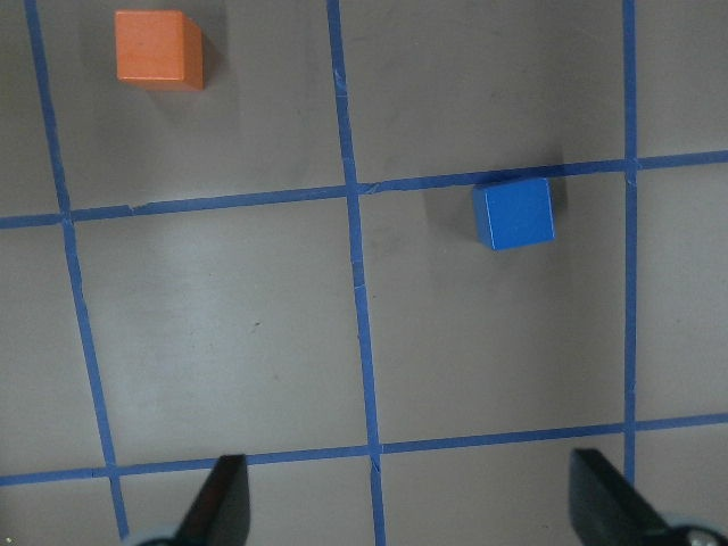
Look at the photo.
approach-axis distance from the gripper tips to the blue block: 0.25 m
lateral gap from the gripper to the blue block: 0.10 m to the right
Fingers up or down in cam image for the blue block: up
